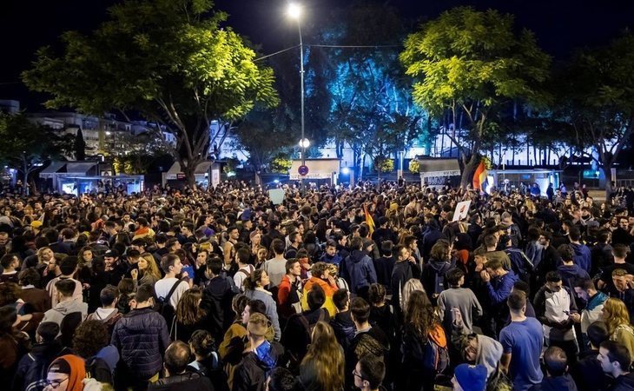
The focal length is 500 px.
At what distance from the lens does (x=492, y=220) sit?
10.8 meters

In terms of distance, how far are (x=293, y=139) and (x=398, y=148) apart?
9718 mm

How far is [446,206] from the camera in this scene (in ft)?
44.8

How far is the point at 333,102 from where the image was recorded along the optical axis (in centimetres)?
4547

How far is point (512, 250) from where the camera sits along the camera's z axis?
25.9 feet

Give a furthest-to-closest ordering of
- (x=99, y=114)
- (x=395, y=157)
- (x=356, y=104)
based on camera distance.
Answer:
(x=395, y=157)
(x=356, y=104)
(x=99, y=114)

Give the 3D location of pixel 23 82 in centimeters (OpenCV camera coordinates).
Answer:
(-1386, -536, 2352)

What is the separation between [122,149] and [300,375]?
238 feet

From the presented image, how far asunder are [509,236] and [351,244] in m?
2.97

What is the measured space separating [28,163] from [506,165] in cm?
5246

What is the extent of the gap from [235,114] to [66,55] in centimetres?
825

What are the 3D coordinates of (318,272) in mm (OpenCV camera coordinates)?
(16, 956, 6184)

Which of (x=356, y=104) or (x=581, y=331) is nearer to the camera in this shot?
(x=581, y=331)

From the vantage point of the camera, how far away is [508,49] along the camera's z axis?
2662 centimetres

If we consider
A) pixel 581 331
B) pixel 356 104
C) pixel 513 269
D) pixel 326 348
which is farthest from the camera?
pixel 356 104

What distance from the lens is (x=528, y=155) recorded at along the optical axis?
67438 mm

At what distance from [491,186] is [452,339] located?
83.3 ft

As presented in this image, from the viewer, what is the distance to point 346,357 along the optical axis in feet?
15.5

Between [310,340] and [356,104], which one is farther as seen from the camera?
[356,104]

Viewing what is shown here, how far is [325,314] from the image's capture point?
17.5 ft

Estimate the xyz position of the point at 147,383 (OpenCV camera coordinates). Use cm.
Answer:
(-167, 185, 490)

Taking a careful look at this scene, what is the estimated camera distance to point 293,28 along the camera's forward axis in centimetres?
4362

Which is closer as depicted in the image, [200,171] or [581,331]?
[581,331]
